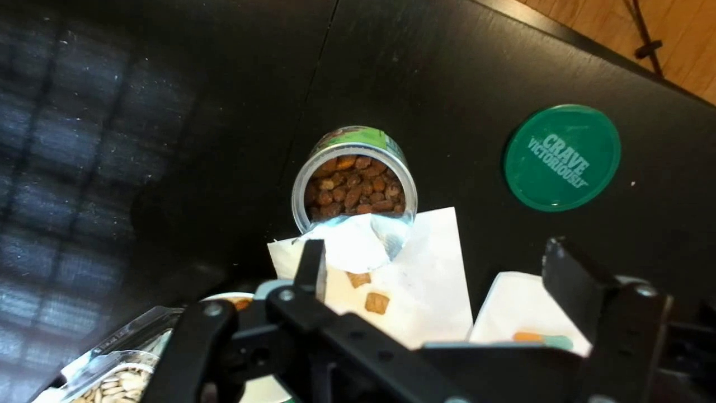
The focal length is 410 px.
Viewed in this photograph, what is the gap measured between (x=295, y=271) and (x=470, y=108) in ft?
0.666

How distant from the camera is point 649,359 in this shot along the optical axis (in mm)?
83

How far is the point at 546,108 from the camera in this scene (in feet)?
1.014

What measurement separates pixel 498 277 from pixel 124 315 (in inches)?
13.87

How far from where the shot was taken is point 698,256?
35.8cm

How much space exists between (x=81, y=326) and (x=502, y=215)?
0.409 metres

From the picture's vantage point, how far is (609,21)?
891mm

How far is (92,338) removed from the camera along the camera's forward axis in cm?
40.3

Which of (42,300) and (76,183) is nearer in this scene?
(76,183)

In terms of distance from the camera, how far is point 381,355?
0.276 ft

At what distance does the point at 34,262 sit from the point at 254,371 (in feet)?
1.226

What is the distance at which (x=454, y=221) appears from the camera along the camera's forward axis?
13.80 inches

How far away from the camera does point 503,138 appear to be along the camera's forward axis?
32.4 cm

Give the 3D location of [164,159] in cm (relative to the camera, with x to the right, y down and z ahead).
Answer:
(-16.2, -3.7, 33.9)

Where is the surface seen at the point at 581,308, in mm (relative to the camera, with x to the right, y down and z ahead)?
(73, 34, 135)

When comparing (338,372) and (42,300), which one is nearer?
(338,372)

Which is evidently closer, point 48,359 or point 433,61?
point 433,61

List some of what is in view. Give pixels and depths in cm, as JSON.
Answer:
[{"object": "green lid", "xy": [562, 187], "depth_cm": 33.1}, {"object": "napkin", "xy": [436, 304], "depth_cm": 38.1}]
